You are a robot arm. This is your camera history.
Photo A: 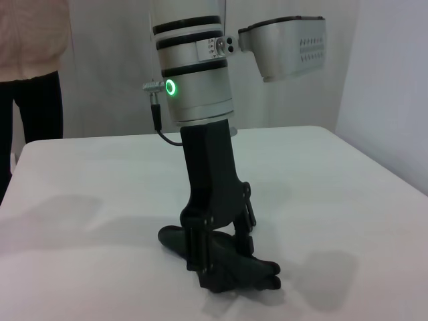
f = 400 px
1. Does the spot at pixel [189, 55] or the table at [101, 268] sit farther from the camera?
the table at [101, 268]
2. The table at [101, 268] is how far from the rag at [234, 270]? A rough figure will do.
6 inches
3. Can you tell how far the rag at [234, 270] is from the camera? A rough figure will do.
15 inches
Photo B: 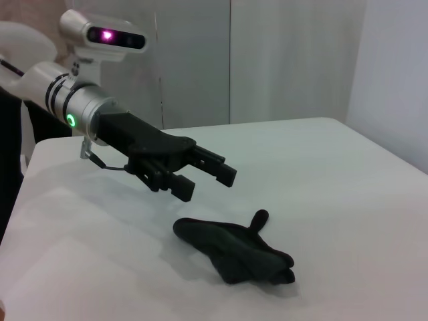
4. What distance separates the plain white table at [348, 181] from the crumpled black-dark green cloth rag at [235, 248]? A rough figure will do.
11 inches
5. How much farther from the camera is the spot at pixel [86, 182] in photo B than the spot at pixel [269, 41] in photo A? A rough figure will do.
11 inches
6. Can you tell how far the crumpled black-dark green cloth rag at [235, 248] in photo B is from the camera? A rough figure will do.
16 inches
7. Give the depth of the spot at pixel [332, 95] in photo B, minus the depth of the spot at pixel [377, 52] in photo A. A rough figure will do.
17 inches
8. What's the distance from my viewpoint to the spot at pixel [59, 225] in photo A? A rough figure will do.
19 inches
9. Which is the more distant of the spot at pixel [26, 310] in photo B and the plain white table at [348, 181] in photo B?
the plain white table at [348, 181] in photo B
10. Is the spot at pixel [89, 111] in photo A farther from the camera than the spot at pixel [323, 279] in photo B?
yep
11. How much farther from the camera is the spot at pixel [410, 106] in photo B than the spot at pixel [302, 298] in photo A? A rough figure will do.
12 inches
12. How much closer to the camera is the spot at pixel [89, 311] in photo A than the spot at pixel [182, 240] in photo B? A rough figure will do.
3 inches
